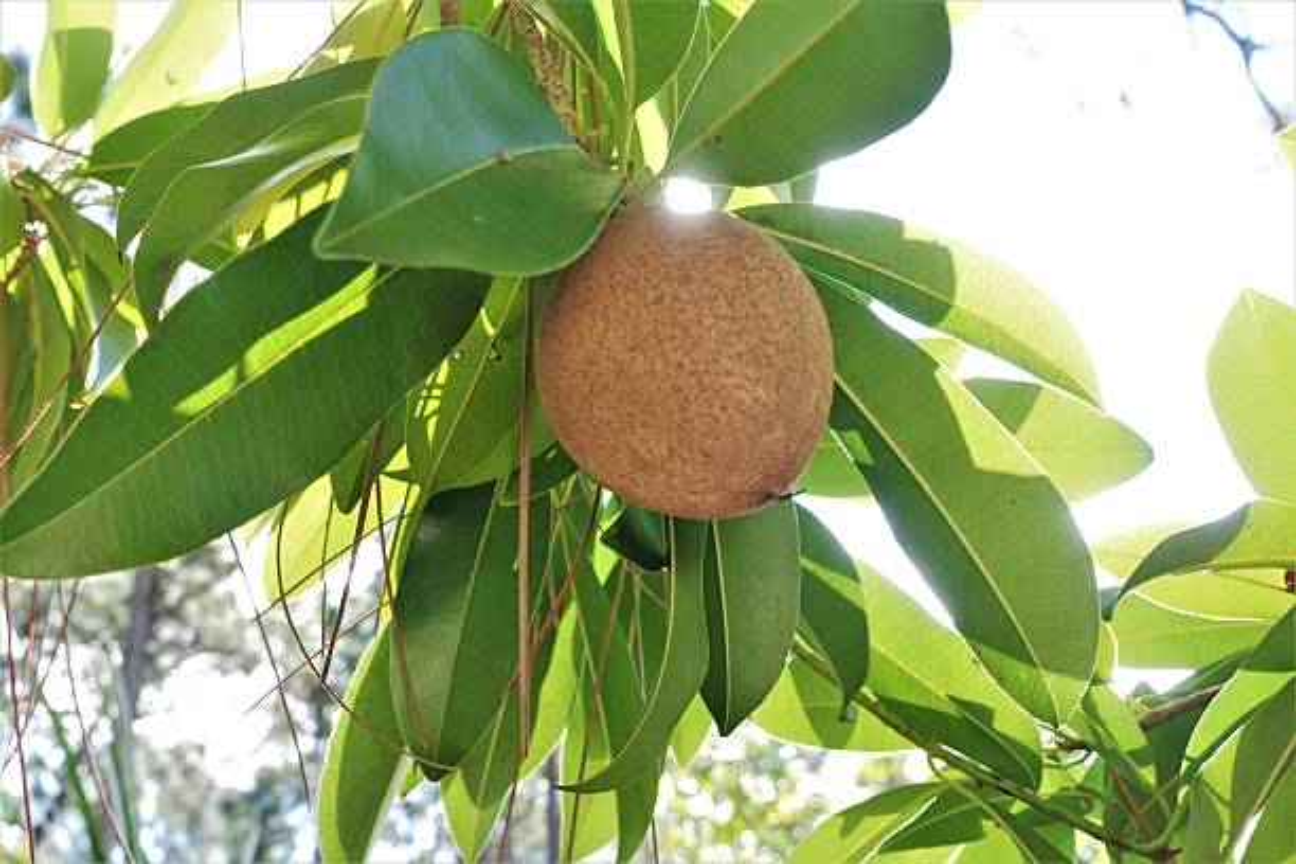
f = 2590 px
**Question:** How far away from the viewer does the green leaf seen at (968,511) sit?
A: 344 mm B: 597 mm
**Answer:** B: 597 mm

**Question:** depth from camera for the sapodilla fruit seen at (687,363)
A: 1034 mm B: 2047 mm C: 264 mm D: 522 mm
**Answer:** D: 522 mm

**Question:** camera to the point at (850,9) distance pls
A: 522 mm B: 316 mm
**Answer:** A: 522 mm

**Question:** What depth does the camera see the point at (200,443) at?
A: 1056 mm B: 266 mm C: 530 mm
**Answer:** C: 530 mm

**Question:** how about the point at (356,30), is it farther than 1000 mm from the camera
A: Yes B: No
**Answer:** B: No

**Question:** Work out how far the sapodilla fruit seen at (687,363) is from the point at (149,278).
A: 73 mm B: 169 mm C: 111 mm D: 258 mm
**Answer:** C: 111 mm

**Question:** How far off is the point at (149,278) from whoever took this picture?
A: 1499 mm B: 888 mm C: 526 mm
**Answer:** C: 526 mm

